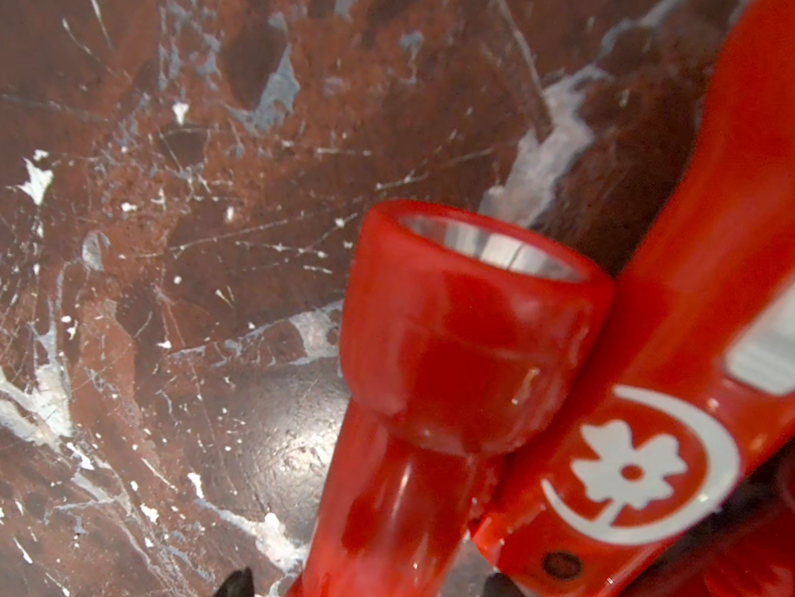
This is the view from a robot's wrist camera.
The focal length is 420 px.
To extend this photo's scene beyond the white flower logo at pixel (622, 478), continuing away from the gripper, should I add canvas on the right or left edge?
[A] left [B] right
[B]
If a sheet slid horizontally across the camera's lens and covered the plain red torch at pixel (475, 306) before the white flower logo, which side did it come in from, left or right?
[A] right [B] left
[B]
